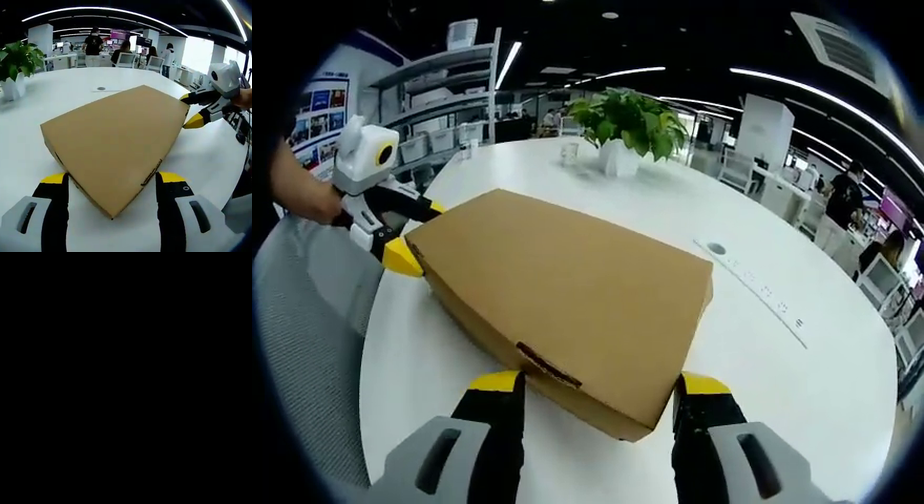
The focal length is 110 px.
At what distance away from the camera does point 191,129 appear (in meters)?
0.341

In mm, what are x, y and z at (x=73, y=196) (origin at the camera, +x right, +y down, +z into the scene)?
(-82, 116, 140)

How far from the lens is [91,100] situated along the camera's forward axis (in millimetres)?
384

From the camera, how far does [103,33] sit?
4.647 m

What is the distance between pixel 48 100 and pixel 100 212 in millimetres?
425

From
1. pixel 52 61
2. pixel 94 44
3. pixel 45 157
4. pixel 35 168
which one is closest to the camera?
pixel 35 168

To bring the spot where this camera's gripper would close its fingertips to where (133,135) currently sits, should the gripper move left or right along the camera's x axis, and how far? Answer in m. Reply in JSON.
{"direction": "right", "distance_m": 0.026}

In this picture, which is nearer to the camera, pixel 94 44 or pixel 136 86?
pixel 136 86

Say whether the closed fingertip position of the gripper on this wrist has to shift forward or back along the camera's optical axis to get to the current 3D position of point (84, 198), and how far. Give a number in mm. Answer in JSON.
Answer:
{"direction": "forward", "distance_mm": 19}

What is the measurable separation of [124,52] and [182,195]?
2.661 m

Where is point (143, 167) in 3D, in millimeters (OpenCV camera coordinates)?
(17, 41, 103)

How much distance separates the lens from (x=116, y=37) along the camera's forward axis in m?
2.482

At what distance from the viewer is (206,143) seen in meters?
0.294

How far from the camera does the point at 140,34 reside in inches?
209.29

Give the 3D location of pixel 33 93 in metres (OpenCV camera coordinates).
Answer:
(-0.455, -0.167, 0.395)

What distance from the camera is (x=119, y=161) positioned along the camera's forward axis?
105 millimetres

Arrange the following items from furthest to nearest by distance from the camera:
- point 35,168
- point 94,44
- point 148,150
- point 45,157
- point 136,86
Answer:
point 94,44
point 136,86
point 45,157
point 35,168
point 148,150

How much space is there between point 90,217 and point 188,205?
0.144 metres

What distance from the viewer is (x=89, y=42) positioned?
6.546ft

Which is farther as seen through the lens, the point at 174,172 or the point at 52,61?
the point at 52,61

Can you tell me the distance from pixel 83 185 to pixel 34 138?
9.02 inches

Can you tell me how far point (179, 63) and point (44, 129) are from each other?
6212 mm

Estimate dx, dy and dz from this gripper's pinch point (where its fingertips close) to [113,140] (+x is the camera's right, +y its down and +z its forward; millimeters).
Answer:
(3, -34, 2)

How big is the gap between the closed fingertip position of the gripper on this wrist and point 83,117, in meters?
0.078

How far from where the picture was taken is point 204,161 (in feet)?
0.777

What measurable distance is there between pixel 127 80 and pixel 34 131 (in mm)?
567
